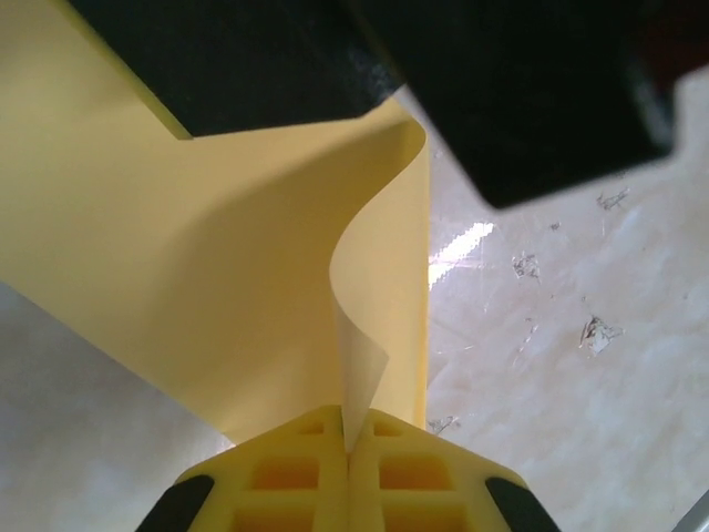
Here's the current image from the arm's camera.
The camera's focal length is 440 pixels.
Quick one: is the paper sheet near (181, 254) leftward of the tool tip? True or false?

True

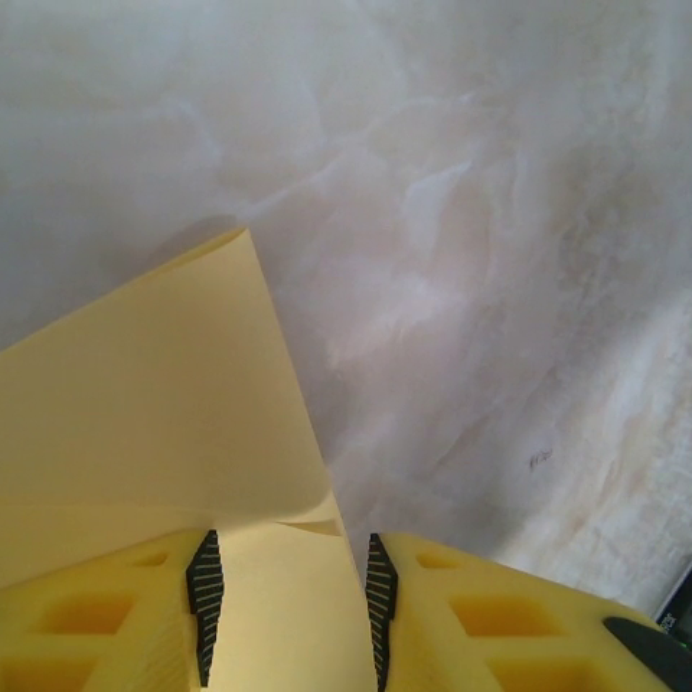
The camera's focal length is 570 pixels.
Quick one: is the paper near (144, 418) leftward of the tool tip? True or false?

True

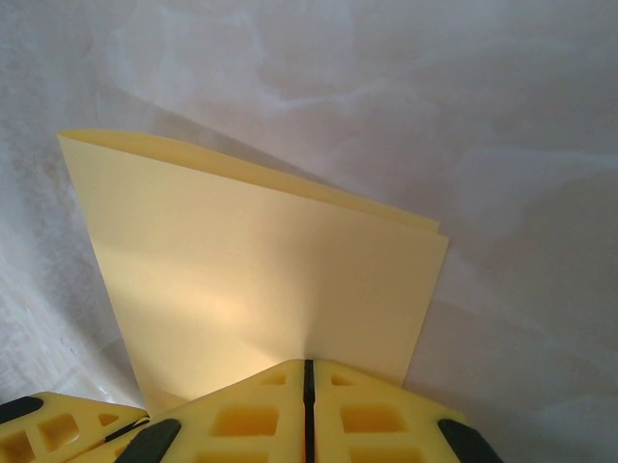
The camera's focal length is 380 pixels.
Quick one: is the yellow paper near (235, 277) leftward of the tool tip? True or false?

True

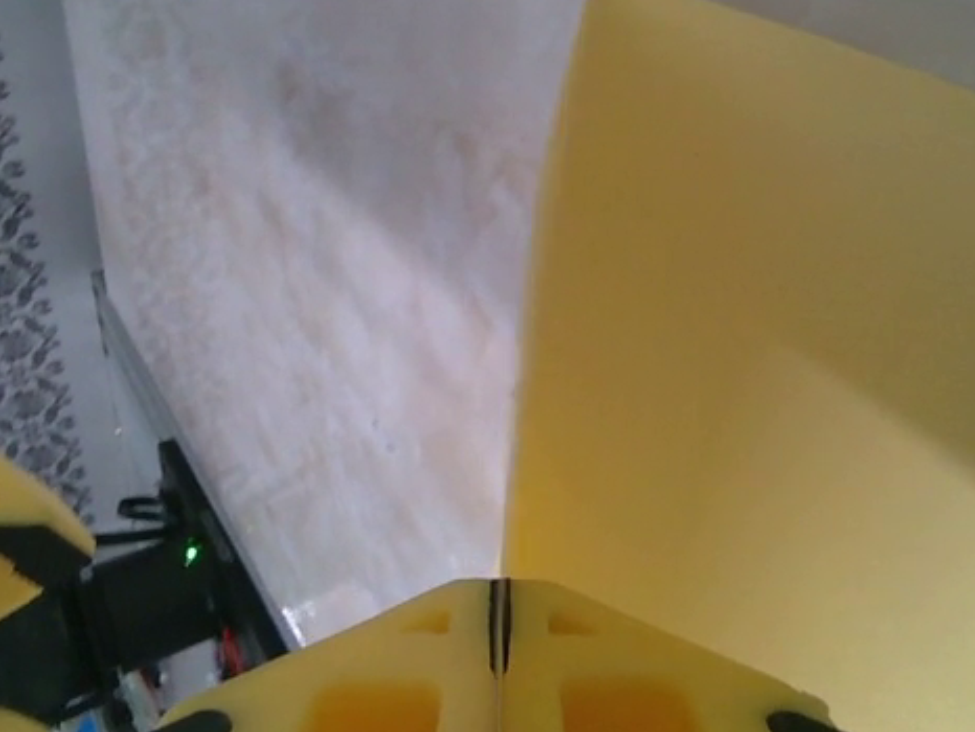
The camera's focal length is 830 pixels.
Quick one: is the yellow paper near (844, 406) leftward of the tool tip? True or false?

False

